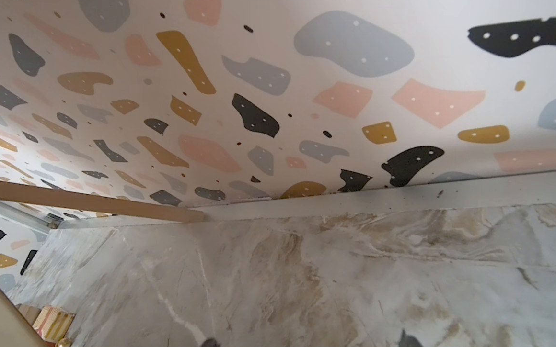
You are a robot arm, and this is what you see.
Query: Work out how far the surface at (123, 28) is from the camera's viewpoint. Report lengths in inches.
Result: 8.6 in
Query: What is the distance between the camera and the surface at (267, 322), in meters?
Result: 0.239 m
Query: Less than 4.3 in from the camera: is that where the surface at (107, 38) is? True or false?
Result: false
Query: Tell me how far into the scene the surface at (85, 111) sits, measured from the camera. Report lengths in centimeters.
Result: 33.2 cm
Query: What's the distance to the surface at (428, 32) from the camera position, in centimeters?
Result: 14.4 cm
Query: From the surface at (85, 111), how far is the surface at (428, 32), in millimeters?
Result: 316 mm
